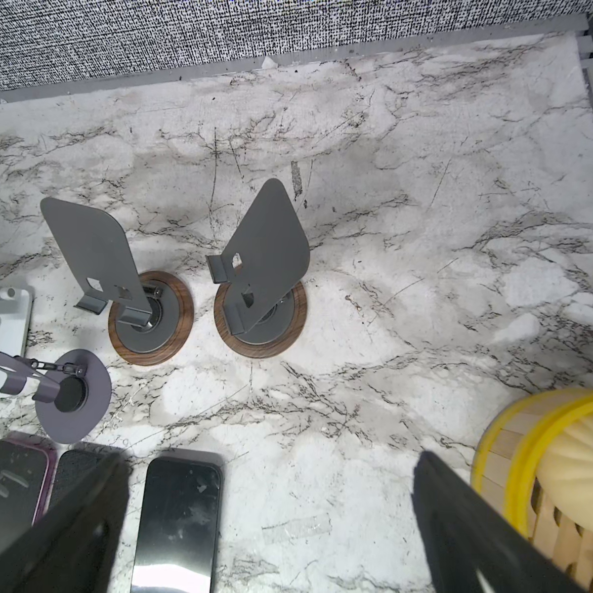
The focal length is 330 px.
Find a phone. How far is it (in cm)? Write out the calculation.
Location: (174, 561)
Opposite edges: (139, 523), (217, 533)
Size in the image = √((217 − 139)² + (533 − 523)²) = 79 px
Real size ≈ 7.2 cm
Depth = focal length × real size / size in the image = 330 × 7.2 / 79 = 30.1 cm
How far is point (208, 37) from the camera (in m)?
0.428
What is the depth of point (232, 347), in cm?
32.8
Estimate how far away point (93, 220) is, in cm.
23.1
